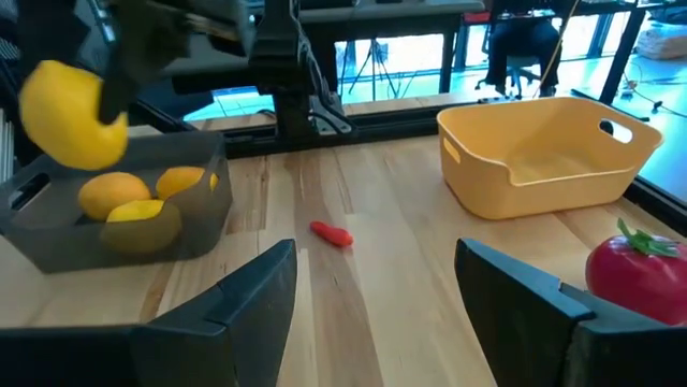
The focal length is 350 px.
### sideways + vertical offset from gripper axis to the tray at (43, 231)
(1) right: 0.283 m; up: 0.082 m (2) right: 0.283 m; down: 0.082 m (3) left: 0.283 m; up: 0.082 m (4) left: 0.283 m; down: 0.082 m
4

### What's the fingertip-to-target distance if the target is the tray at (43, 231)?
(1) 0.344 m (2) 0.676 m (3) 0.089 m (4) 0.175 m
1

